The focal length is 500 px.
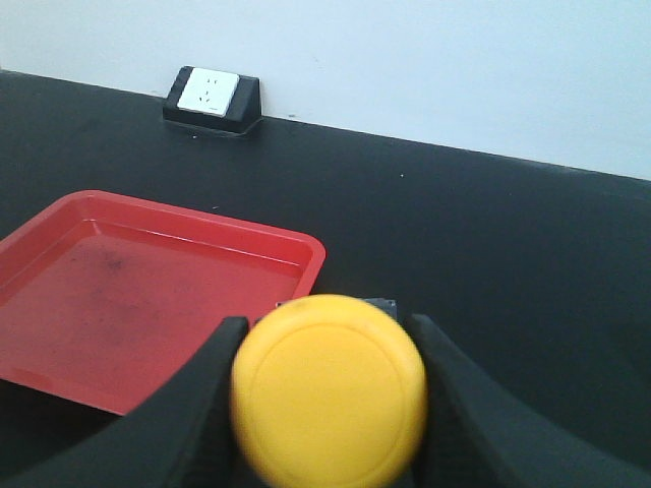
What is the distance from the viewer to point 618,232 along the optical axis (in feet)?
2.189

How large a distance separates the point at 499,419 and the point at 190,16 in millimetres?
901

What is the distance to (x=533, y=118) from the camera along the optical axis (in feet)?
2.581

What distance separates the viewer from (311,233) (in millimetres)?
627

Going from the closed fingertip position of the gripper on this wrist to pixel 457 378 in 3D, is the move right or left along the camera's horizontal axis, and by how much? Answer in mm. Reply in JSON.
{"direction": "right", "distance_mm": 22}

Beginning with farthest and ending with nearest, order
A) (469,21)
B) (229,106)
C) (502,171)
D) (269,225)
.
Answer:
(229,106), (502,171), (469,21), (269,225)

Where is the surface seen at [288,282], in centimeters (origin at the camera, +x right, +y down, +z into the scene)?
(-4.0, 5.9, 54.8)

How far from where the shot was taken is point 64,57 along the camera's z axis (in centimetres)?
97.0

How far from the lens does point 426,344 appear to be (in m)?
0.098

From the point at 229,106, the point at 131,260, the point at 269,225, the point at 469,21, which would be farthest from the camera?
the point at 229,106

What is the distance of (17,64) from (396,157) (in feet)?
2.573

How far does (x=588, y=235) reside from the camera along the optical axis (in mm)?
657

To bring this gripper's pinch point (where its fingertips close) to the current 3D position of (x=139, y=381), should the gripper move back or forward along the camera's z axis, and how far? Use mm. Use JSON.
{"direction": "forward", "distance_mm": 313}

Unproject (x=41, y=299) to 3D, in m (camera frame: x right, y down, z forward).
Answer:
(-0.282, 0.071, 0.506)

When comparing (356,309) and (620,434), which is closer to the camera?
(356,309)

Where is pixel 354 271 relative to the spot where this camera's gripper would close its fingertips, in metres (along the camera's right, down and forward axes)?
(0.033, 0.020, 0.450)

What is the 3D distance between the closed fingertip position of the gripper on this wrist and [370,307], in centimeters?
2.7

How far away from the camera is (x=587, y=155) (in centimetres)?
79.5

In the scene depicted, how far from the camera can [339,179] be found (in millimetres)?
741

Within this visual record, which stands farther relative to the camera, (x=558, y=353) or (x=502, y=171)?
(x=502, y=171)

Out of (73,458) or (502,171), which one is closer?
(73,458)

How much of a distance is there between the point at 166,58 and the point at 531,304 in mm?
733

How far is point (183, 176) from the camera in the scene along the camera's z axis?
72.3cm

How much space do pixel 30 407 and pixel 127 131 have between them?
52.4 cm

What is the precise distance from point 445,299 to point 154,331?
0.299 meters

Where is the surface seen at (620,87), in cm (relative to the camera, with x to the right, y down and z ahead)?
(42.5, -20.2, 73.0)

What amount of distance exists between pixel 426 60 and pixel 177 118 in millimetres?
422
